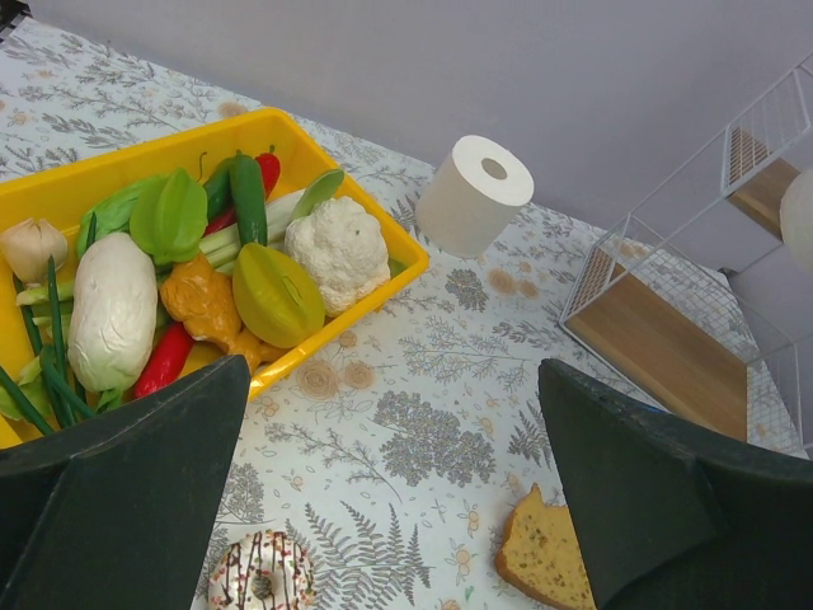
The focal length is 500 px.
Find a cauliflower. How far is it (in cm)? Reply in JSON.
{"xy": [337, 252], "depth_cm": 43.7}
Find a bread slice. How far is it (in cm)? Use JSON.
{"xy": [546, 553], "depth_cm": 42.8}
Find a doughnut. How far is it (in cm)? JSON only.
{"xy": [261, 578], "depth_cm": 33.3}
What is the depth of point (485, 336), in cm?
57.0
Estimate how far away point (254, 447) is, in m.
0.400
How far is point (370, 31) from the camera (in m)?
0.578
